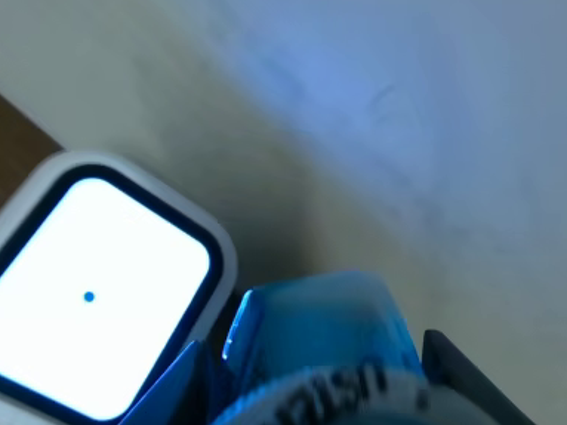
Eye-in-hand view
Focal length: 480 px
How far does the camera sit from point (126,390)?
171 millimetres
How far does point (433,237) lie from the point of view of this shot?
203 millimetres
How far does point (450,329) lie from the point of view of this shot?
235 millimetres
